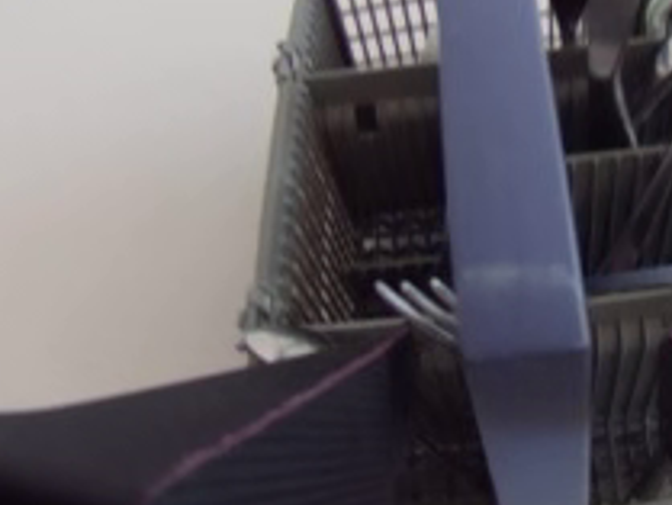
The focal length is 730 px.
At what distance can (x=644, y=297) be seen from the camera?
0.637 feet

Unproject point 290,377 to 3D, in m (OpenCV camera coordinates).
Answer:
(-0.005, 0.014, 0.083)

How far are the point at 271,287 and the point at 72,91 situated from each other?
0.32 metres

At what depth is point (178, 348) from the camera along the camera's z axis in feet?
1.14

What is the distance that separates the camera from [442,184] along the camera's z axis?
0.970 ft

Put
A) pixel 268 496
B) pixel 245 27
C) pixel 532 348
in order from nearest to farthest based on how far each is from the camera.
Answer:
1. pixel 268 496
2. pixel 532 348
3. pixel 245 27

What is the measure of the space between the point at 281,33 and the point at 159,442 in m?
0.42

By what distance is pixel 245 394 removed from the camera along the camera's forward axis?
0.249 feet

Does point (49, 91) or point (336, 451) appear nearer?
point (336, 451)

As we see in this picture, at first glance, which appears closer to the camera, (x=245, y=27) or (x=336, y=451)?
(x=336, y=451)

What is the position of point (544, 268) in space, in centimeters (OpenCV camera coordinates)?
(2.7, 0.2, 9.3)

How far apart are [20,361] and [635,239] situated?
1.028ft

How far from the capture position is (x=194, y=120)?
0.43 m

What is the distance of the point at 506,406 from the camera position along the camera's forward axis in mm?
102

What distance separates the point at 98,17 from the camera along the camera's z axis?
1.675 feet

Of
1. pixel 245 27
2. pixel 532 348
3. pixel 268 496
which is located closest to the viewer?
pixel 268 496

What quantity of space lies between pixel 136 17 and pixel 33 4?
4.93 inches

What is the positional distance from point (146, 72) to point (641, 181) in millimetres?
341

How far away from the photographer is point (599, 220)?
24.3 centimetres

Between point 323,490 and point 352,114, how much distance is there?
209 millimetres

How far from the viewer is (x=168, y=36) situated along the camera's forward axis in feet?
1.56

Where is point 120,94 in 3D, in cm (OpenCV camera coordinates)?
(-14.4, -9.7, 45.7)
